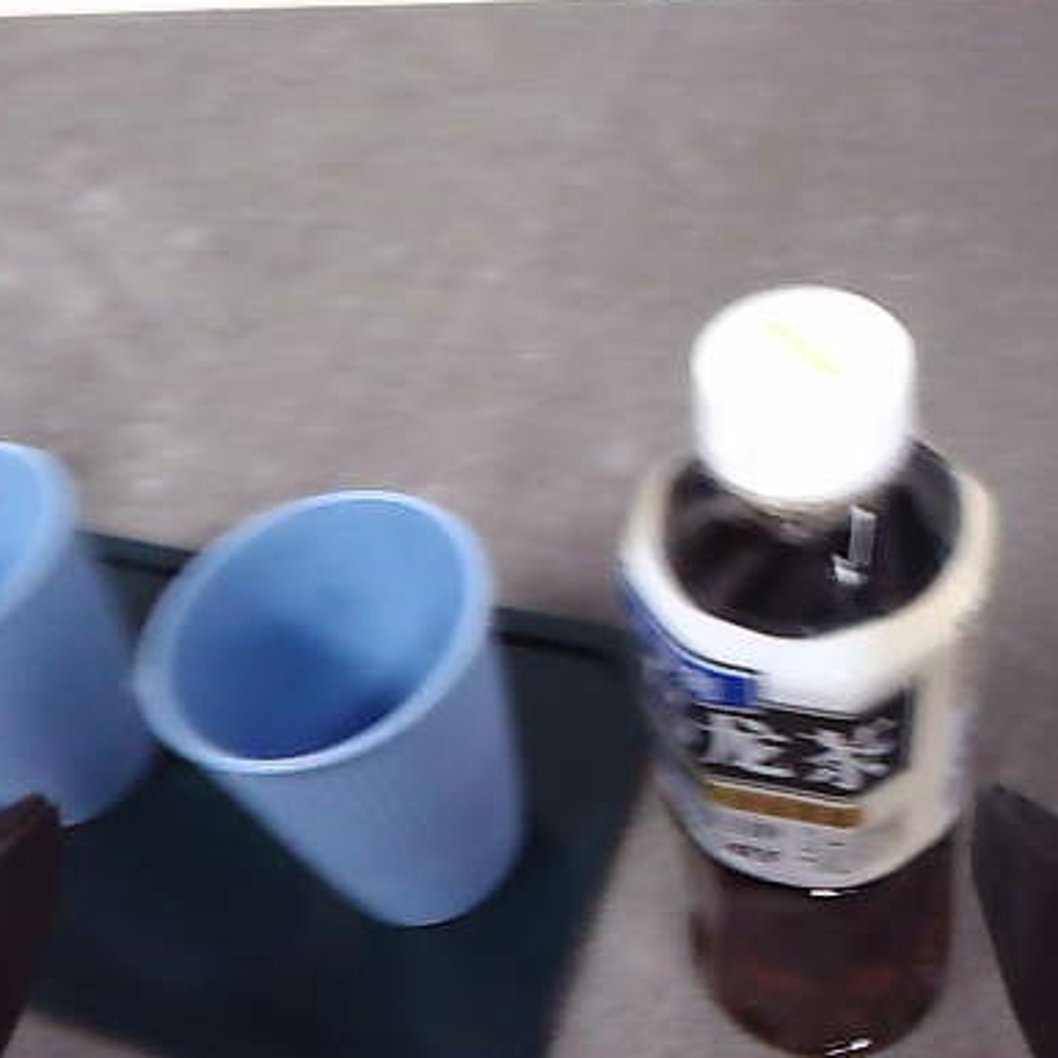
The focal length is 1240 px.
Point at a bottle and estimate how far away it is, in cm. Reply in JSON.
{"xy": [808, 563], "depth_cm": 19.1}
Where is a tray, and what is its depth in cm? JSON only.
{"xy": [196, 949], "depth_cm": 35.7}
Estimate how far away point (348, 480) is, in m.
0.48
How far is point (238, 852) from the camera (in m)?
0.38
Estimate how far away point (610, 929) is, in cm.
34.2
